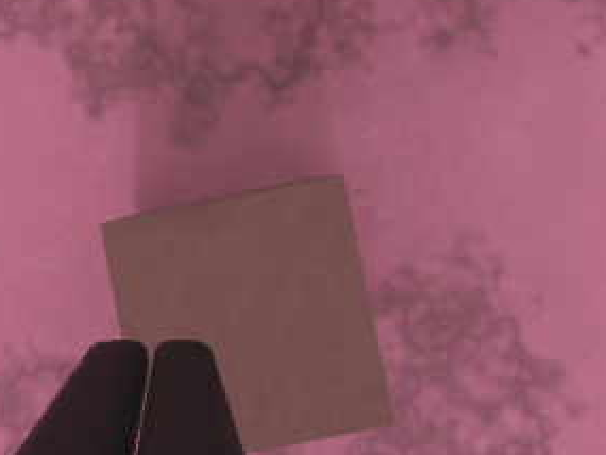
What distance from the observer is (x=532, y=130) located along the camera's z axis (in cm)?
16.0

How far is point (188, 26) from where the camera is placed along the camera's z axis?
0.510 feet

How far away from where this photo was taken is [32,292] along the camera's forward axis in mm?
157

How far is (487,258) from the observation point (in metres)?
0.16

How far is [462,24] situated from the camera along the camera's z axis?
15.8 cm

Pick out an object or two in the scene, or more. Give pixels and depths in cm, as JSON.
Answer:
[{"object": "block", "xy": [260, 305], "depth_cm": 12.4}]
